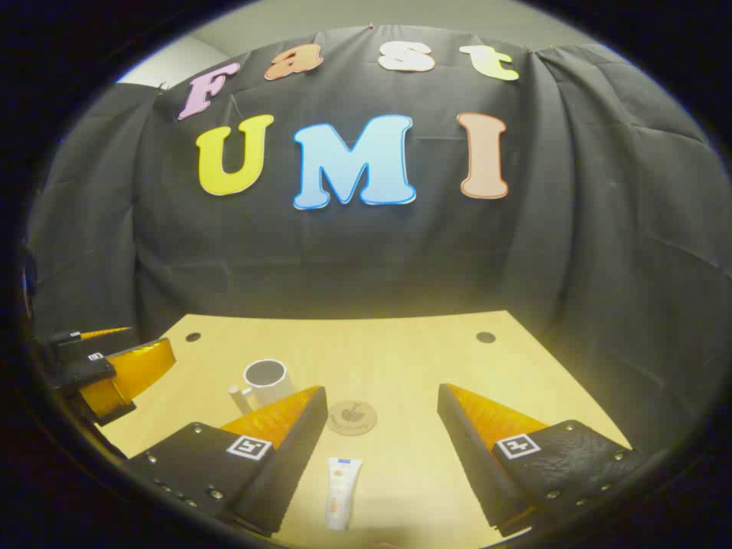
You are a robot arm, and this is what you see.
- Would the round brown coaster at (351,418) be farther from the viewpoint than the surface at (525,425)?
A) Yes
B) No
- A) Yes
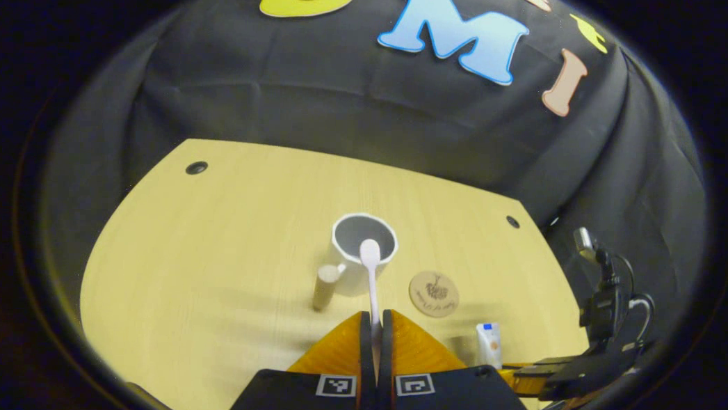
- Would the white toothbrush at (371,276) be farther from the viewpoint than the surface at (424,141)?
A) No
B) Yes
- A) No
